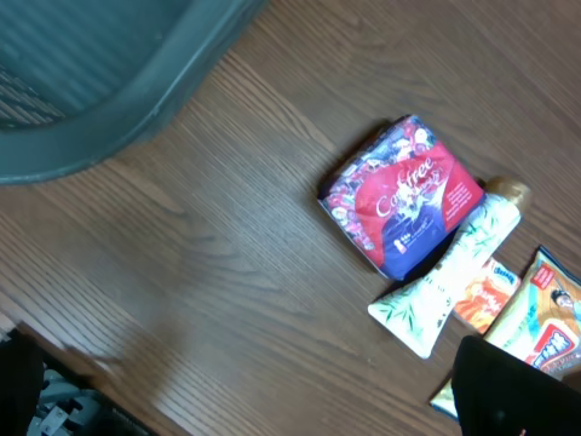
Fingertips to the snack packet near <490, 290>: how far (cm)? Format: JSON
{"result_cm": 43.1}
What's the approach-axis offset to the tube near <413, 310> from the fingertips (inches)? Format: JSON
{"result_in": 9.9}
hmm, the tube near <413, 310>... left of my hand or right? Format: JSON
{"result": "right"}
